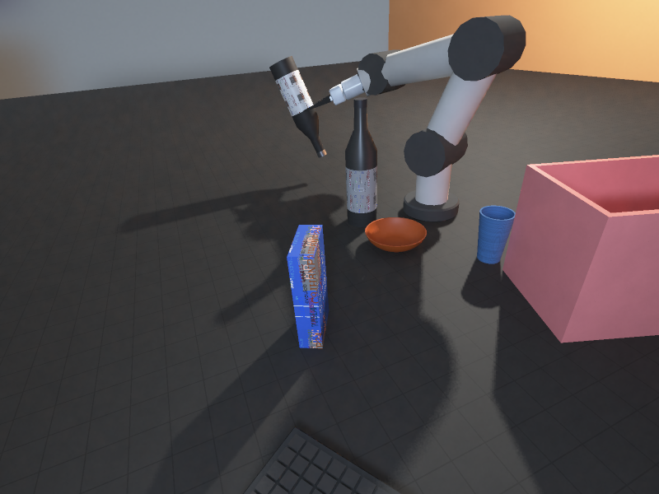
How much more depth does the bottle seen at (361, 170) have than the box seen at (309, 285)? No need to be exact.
33 cm

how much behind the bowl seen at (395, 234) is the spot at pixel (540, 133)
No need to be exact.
66 cm

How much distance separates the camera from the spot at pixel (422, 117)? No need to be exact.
191 cm

